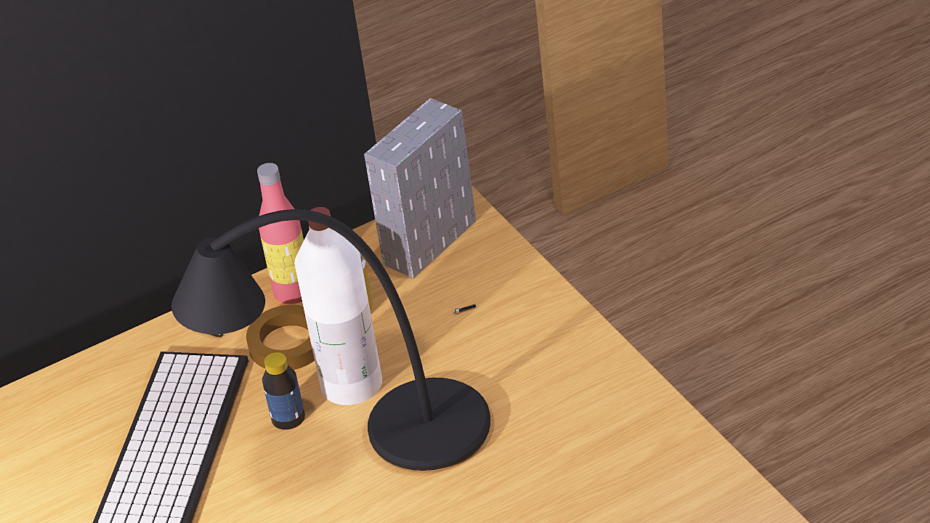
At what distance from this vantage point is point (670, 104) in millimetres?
4720

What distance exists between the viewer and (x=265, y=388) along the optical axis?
9.122ft

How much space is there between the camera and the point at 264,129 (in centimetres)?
340.1

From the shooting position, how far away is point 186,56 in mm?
3240

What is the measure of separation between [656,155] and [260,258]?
1.249 meters

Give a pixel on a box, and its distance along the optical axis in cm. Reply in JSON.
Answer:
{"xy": [421, 187], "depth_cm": 295.9}

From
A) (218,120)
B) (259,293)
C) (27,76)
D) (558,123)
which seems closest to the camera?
(259,293)

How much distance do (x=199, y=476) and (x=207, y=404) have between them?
0.133 metres

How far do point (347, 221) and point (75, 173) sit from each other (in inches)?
21.70

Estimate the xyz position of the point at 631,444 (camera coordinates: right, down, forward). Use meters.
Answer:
(0.222, 0.244, 2.734)

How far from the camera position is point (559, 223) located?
4.442 meters

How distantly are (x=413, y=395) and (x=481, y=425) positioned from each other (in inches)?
4.50

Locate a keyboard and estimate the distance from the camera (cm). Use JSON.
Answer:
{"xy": [173, 439], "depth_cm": 280.4}

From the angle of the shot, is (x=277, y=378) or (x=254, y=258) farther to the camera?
(x=254, y=258)

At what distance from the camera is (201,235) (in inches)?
136.07

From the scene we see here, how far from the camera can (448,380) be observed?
283.4cm

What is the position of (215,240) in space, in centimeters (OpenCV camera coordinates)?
(-30.5, -2.6, 249.4)

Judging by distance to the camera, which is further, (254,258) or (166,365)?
(254,258)

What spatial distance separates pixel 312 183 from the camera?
3520 mm
